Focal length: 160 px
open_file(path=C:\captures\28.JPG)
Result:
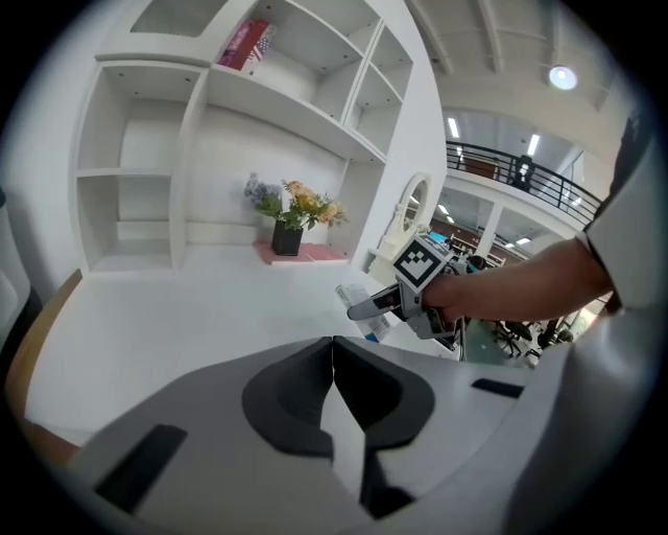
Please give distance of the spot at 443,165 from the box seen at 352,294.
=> about 2353 mm
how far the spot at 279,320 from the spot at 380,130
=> about 879 mm
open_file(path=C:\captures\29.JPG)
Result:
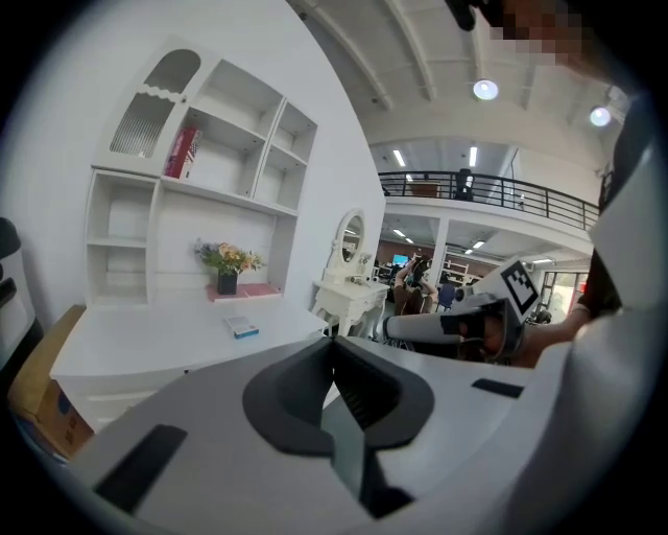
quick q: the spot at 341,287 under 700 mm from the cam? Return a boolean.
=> false
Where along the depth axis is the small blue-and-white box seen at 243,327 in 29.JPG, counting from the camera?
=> about 515 mm
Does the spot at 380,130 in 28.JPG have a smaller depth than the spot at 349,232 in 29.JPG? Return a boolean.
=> true
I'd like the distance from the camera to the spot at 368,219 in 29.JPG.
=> about 2109 mm
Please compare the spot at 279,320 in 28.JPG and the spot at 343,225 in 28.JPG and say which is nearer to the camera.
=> the spot at 279,320 in 28.JPG
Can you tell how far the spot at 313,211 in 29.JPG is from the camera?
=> about 1314 mm
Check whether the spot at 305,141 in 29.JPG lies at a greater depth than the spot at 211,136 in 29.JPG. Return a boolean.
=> true
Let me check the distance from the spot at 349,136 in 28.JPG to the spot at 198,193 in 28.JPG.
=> about 573 mm
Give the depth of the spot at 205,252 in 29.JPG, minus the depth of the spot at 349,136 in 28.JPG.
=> 223 mm
